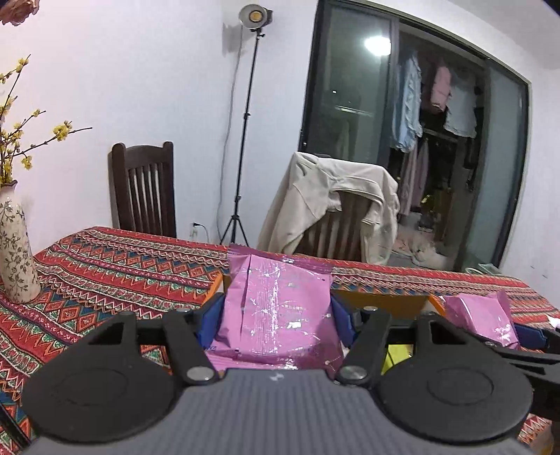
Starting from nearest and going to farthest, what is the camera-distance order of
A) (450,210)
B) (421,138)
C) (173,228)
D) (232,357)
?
(232,357), (173,228), (421,138), (450,210)

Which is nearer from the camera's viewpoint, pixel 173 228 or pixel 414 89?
pixel 173 228

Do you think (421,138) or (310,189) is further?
(421,138)

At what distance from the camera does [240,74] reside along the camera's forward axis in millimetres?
1483

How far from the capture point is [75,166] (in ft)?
1.656

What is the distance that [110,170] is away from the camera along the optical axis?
2.172 ft

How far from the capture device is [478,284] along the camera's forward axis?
55.3 centimetres

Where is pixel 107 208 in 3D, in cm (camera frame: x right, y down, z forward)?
(-52.0, -7.5, 67.7)

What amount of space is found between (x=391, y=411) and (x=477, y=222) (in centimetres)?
269.7

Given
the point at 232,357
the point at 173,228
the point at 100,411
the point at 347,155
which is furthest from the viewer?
the point at 347,155

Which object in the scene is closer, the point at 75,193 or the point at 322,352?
the point at 322,352

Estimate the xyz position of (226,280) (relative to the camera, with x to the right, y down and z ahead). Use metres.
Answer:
(-0.070, 0.066, 0.352)

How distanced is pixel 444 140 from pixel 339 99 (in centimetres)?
210.1

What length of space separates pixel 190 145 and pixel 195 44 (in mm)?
540

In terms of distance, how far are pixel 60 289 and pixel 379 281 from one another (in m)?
0.631

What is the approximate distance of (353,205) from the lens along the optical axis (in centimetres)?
112.2

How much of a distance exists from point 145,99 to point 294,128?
116.1 centimetres

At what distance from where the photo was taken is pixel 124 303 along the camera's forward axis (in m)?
0.348

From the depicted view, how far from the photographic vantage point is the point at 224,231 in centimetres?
183.5

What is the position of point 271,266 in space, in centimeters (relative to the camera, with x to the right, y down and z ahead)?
(-0.4, 2.1, 16.3)

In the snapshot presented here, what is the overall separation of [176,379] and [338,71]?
6.942 feet

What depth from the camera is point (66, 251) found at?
17.17 inches

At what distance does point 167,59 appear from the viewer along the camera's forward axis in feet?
2.678
